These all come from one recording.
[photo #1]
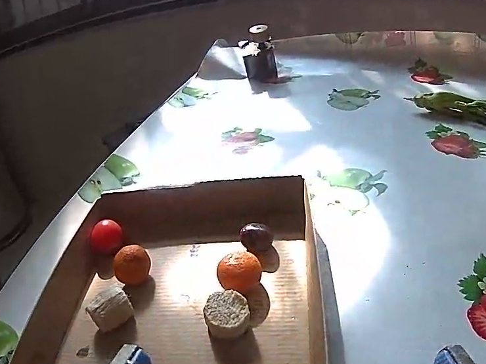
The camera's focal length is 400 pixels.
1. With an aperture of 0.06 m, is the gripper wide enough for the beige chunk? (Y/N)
Y
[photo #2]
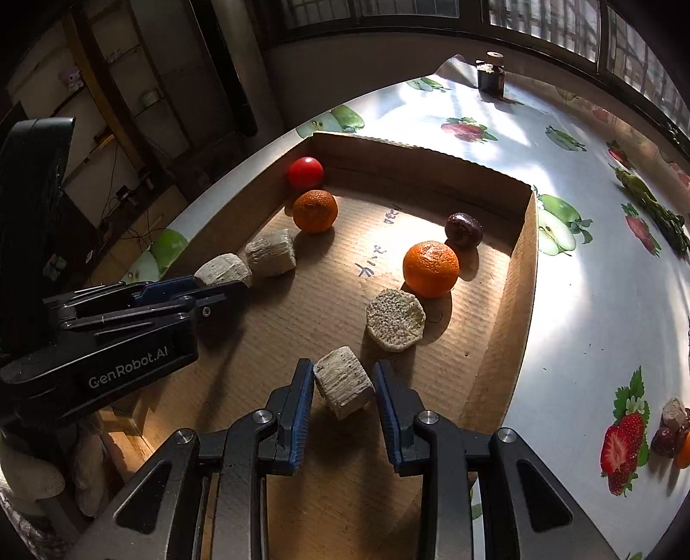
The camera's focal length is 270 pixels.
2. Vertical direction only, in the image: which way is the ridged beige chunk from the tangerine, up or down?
down
